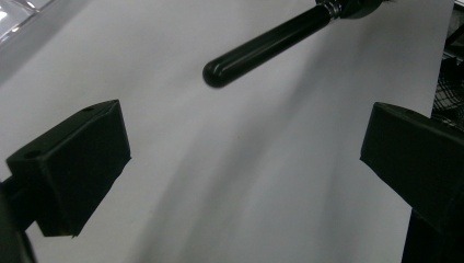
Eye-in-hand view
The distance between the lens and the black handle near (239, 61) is 3.9in.
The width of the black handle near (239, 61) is 0.4in.
